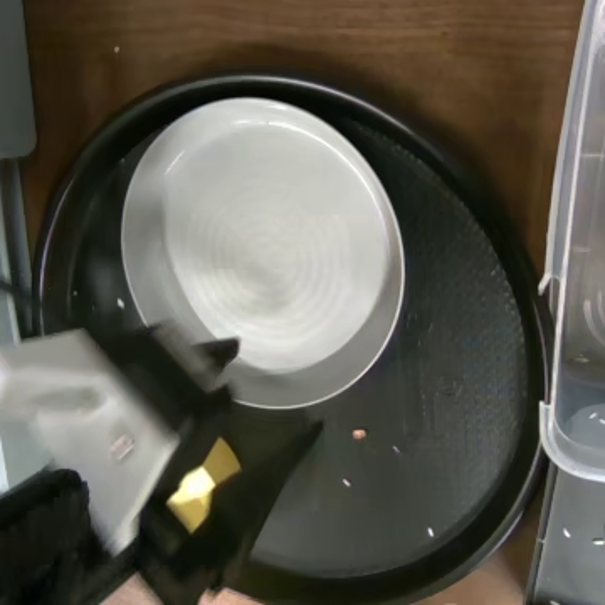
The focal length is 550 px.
**To get my fingers lined up with the pale grey-green plate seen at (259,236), which way and how far do I move sideways? In cm, please.**
5.5 left

**To get my fingers lined up with the round black tray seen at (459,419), which way and how far do I move sideways? In cm, please.**
6.9 right

**tcp to the pale grey-green plate along the approach axis, how far
In cm, please. Just the number.**
25.7

**Depth reading at the round black tray? In cm, please. Just the number.**
33.2

